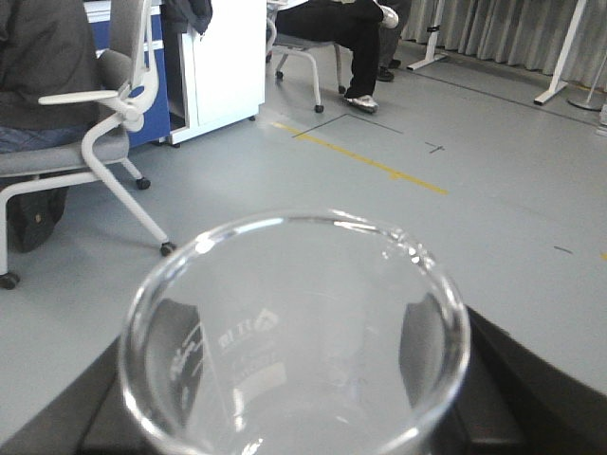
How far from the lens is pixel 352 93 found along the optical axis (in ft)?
10.14

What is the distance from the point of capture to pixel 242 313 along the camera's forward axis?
0.359 ft

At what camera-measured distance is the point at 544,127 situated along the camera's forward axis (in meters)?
3.07

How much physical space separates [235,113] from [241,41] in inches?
15.76

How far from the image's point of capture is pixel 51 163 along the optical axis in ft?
4.65

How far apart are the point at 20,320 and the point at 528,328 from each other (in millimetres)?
1600

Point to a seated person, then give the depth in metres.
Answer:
(341, 29), 2.718 metres

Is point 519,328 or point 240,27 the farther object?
point 240,27

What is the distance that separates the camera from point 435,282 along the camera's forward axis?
3.98 inches

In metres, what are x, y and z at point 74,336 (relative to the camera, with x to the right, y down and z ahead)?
(-0.674, 0.367, 1.393)

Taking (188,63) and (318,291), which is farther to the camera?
(188,63)

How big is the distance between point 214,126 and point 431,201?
1250mm

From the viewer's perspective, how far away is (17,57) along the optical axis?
127.8cm

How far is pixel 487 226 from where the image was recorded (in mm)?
2043

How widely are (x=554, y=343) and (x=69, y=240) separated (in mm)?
1721

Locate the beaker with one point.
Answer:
(293, 331)

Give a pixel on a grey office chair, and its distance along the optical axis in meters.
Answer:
(104, 142), 1.497 meters

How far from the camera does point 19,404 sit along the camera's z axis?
1.20m

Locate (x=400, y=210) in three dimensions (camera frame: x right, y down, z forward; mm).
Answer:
(438, -9, 2098)

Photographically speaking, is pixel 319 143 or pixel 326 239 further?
pixel 319 143
